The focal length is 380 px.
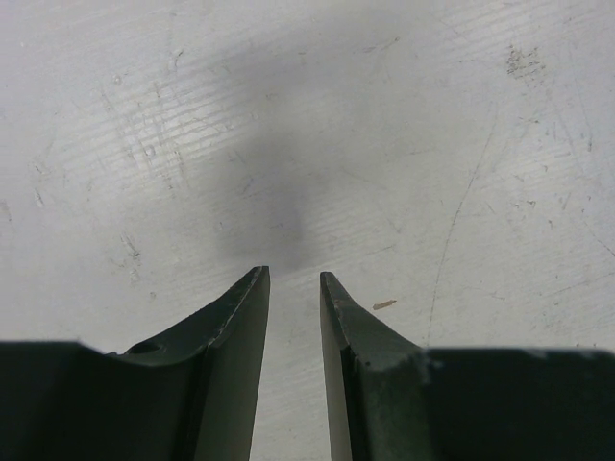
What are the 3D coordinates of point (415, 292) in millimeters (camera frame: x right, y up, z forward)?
(57, -30, 197)

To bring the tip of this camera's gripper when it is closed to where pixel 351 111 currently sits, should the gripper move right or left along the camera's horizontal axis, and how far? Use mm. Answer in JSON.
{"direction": "right", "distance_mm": 25}

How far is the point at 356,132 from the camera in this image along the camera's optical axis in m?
0.167

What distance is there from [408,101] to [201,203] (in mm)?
102

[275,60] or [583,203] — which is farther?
[583,203]

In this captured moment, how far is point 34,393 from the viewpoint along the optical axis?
0.101 ft

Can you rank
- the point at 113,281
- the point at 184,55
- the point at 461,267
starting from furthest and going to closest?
1. the point at 461,267
2. the point at 113,281
3. the point at 184,55

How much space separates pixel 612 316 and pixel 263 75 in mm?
237

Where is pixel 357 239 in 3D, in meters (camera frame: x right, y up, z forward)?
(0.025, -0.002, 0.183)

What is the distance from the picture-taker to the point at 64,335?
0.179 m

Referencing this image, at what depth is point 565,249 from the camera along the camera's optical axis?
201 millimetres

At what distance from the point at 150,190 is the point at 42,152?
44mm

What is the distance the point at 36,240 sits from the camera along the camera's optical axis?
163mm

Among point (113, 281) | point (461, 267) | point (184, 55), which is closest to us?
point (184, 55)

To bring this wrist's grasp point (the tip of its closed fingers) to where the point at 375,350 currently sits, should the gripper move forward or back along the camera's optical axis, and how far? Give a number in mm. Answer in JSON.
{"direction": "back", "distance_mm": 77}

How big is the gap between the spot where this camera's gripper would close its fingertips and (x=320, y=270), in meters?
0.038

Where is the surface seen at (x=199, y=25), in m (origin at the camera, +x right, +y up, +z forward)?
(-0.041, 0.082, 0.146)

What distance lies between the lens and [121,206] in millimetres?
164

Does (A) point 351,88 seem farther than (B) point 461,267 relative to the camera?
No

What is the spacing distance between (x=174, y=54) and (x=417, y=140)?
109mm

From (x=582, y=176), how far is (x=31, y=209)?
0.259m

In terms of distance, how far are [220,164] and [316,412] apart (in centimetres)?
14.7

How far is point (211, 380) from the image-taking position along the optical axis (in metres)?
0.065

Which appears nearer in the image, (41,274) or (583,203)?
(41,274)

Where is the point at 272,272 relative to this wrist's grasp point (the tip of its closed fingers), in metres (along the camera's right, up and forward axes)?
(-0.011, -0.001, 0.033)

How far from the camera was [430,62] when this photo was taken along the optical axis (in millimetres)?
162

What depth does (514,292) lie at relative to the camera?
0.673 feet
